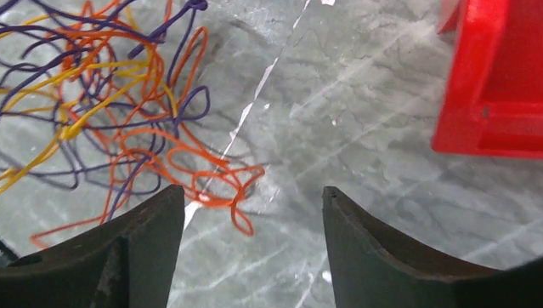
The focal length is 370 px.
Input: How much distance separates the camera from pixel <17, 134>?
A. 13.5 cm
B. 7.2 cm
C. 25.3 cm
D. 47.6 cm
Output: C
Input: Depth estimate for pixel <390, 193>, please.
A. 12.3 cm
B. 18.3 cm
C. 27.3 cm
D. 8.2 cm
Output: B
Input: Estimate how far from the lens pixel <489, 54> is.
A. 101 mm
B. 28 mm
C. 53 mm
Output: A
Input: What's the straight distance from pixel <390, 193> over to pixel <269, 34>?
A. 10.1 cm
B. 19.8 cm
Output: A
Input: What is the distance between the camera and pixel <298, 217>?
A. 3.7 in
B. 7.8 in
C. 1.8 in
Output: B
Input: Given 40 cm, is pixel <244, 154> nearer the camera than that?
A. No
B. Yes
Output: B
